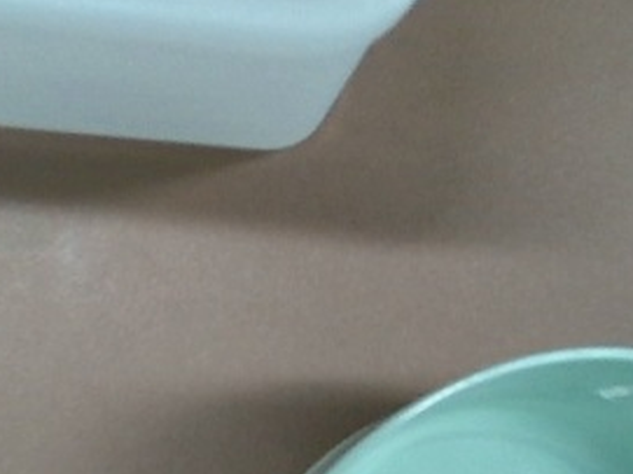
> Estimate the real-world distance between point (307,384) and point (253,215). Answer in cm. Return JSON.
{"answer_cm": 3.6}
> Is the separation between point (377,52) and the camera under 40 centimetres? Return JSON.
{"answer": true}
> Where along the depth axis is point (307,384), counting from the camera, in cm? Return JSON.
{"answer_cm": 18.4}
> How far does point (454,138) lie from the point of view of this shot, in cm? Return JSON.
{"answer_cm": 19.0}
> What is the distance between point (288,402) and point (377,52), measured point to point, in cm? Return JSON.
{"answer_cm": 7.3}
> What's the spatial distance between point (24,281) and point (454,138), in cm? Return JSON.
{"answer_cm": 9.2}
